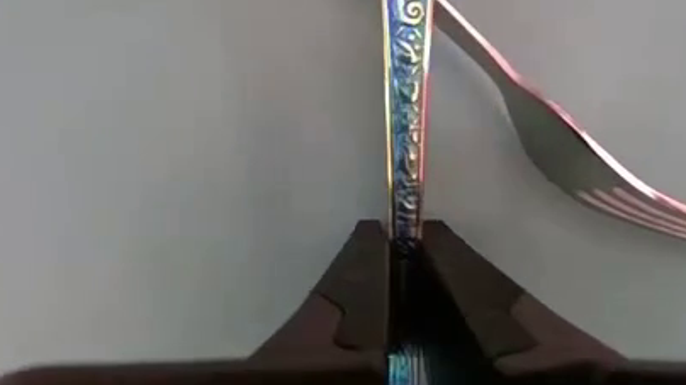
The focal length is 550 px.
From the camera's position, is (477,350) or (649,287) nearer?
(477,350)

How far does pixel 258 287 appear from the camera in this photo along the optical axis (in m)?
0.12

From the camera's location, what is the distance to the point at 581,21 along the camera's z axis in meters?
0.11

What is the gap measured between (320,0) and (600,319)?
0.285ft

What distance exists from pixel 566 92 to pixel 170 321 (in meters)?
0.09

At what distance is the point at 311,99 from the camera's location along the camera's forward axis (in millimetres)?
112

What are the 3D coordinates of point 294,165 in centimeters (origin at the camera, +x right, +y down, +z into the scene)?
(-1.0, -0.6, 11.3)

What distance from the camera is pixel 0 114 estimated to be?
115 millimetres

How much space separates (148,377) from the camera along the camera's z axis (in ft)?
0.12

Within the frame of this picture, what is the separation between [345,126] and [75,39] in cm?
5.8

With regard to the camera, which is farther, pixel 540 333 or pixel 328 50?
pixel 328 50

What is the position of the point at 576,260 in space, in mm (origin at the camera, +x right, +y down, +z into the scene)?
(48, 14, 112)

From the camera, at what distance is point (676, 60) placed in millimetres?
108

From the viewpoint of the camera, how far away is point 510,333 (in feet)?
0.21

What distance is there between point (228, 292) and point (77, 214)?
0.04 metres

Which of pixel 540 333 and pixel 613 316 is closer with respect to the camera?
pixel 540 333

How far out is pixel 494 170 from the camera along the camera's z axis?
0.365 ft

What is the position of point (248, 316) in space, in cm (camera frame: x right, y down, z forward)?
(-1.9, 2.6, 11.6)

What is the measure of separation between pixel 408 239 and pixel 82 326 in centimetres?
7.2

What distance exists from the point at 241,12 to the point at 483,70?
0.05 m

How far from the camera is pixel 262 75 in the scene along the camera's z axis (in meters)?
0.11
